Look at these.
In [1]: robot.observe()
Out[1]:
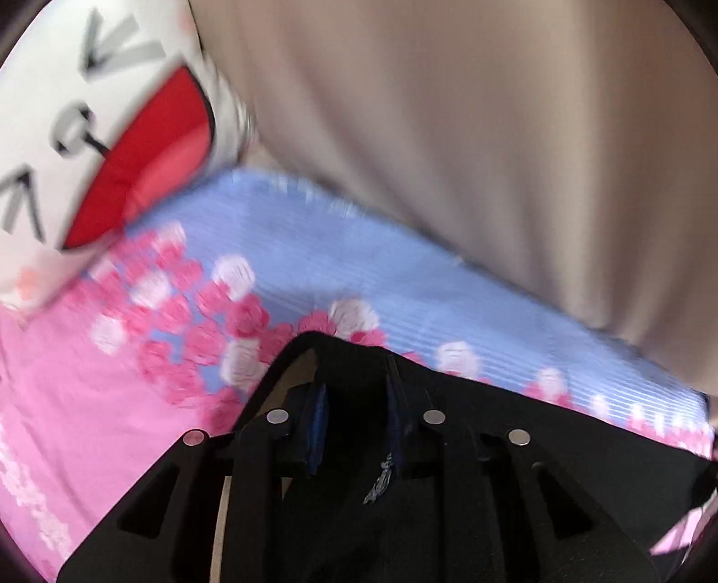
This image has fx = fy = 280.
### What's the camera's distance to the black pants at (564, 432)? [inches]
5 in

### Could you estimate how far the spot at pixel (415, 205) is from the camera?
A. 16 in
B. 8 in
B

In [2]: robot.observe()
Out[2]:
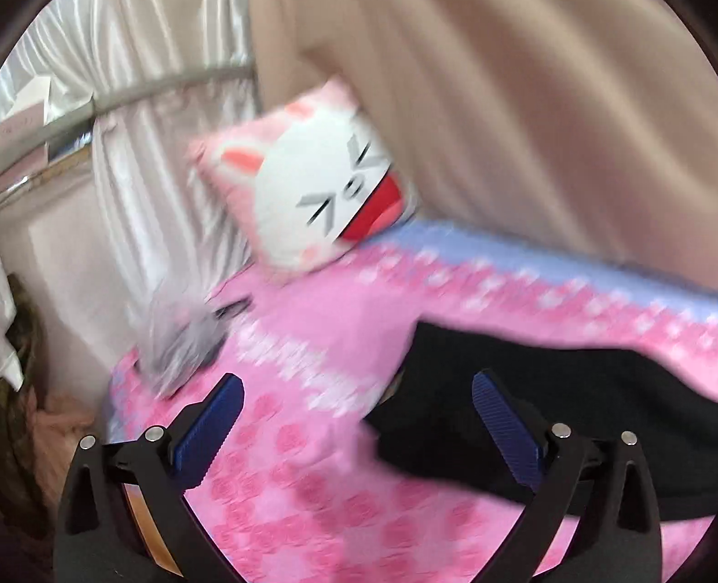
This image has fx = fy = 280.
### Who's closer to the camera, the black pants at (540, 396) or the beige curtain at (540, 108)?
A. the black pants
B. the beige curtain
A

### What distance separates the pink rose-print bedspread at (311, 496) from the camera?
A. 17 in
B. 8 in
B

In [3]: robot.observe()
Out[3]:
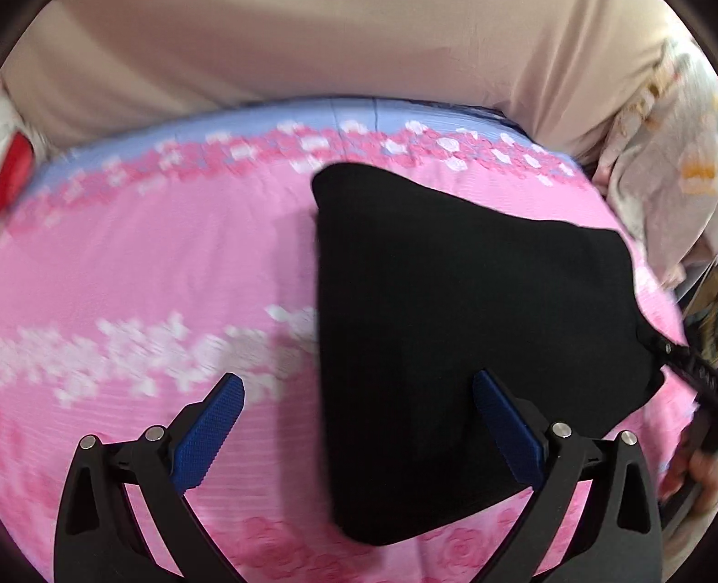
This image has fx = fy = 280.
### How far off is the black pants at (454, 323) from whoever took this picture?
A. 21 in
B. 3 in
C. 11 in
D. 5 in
D

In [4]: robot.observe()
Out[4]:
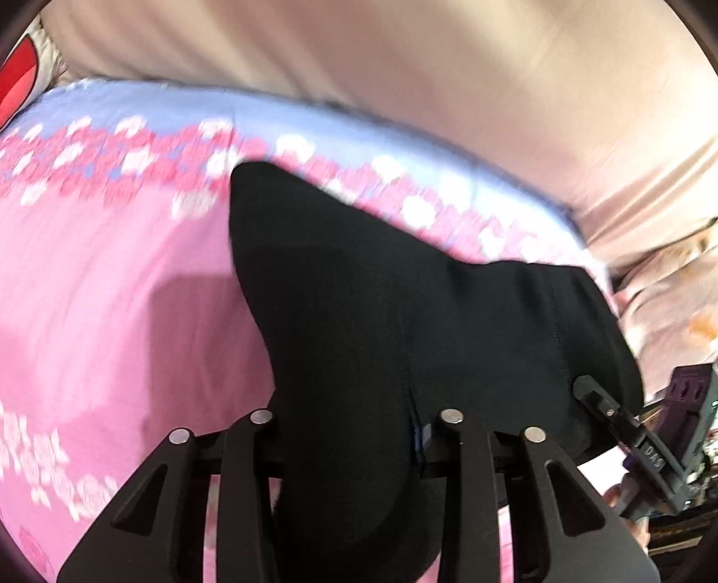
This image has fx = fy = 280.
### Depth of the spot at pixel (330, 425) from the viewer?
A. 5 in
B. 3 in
B

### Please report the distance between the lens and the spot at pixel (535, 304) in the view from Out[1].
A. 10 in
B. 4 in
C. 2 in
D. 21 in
A

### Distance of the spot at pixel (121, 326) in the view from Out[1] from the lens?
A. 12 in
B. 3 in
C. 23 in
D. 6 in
D

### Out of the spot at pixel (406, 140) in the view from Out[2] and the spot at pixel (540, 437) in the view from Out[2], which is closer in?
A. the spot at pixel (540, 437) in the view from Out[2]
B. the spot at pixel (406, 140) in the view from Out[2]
A

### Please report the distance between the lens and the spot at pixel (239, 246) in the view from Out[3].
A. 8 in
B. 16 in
A

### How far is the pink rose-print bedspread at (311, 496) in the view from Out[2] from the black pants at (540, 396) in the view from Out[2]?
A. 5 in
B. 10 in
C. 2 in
B

